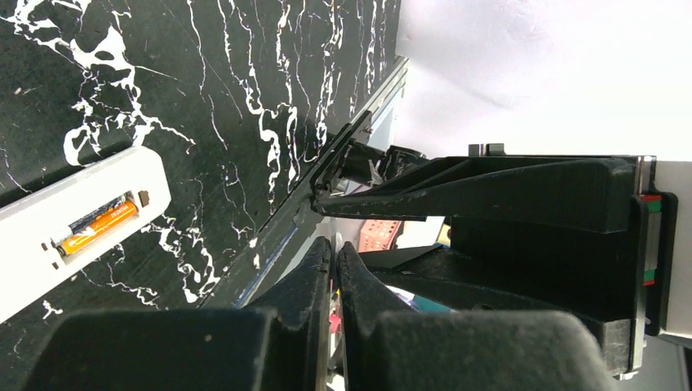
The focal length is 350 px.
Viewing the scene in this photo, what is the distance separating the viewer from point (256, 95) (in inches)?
12.19

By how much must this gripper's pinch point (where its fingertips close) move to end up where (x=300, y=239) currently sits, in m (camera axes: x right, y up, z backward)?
(-0.056, -0.043, -0.384)

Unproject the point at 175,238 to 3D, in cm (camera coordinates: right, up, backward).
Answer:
(-13.0, -3.1, -27.9)

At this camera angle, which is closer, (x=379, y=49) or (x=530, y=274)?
(x=530, y=274)

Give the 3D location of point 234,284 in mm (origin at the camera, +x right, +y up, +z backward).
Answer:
(-118, -97, -396)

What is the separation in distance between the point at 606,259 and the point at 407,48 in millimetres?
661

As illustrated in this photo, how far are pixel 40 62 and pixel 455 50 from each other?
2.119 feet

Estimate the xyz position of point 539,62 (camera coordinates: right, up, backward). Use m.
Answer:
(0.344, 0.235, -0.600)

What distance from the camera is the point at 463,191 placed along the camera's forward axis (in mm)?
140

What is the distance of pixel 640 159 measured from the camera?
11.3 centimetres

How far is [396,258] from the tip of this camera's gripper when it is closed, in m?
0.043

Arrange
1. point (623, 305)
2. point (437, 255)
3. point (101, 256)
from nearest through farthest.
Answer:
point (623, 305)
point (437, 255)
point (101, 256)

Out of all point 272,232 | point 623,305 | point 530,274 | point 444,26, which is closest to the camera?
point 623,305

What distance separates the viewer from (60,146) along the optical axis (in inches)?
6.94

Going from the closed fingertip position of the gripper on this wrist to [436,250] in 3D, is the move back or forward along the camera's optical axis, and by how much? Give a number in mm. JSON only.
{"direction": "forward", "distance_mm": 38}

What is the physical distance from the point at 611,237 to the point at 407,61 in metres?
0.667

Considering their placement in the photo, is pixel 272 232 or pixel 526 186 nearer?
pixel 526 186

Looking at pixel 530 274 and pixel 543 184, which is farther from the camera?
pixel 530 274

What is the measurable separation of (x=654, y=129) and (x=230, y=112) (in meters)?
0.691

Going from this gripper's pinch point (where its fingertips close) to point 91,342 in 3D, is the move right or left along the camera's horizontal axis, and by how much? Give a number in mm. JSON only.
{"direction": "left", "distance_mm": 21}

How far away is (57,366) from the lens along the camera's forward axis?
31 mm

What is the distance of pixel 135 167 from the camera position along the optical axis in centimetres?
20.1

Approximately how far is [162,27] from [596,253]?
0.242 m

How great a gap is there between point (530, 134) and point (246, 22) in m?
0.622

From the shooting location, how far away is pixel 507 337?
3.3 cm

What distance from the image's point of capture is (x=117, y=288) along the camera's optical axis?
0.797ft

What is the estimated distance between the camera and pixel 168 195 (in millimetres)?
233
